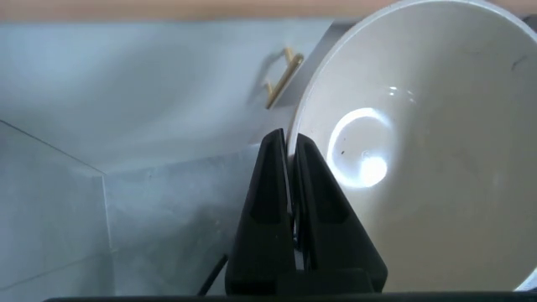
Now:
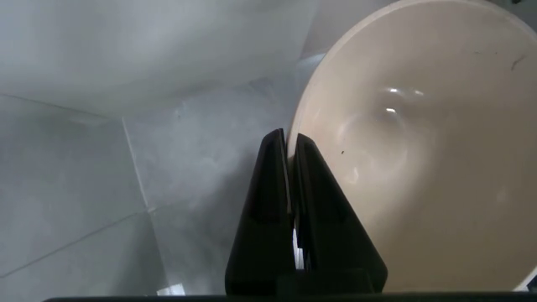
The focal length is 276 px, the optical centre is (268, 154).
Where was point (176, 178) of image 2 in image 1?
[140, 224]
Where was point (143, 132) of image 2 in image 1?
[119, 186]
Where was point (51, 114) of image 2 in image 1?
[72, 168]
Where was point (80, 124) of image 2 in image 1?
[81, 176]
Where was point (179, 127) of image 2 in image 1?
[149, 184]
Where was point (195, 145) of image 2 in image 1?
[159, 199]
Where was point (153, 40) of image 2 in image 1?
[170, 136]
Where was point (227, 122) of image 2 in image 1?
[187, 183]
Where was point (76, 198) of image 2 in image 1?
[75, 231]
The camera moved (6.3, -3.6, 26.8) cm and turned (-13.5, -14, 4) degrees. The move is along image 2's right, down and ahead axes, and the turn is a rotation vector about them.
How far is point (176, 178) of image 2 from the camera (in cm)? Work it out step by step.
Same point in image 1: (140, 224)
Lens distortion: small
Corrected for the turn = (140, 224) rotated by (13.5, 14, -4) degrees = (220, 160)
Parallax in x = 220 - 176 = 44 px
Pixels from centre = 220 - 268 = -48 px
Depth = (focal length * move right - pixels from centre * move ahead) / parallax = (276 * 6.3 - (-48) * 26.8) / 44 = (1738.8 - (-1286.4)) / 44 = 3025.2 / 44 = 68.8 cm
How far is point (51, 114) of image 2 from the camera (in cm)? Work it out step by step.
Same point in image 1: (72, 168)
Lens distortion: small
Corrected for the turn = (72, 168) rotated by (13.5, 14, -4) degrees = (158, 114)
Parallax in x = 158 - 51 = 107 px
Pixels from centre = 158 - 268 = -110 px
Depth = (focal length * move right - pixels from centre * move ahead) / parallax = (276 * 6.3 - (-110) * 26.8) / 107 = (1738.8 - (-2948)) / 107 = 4686.8 / 107 = 43.8 cm
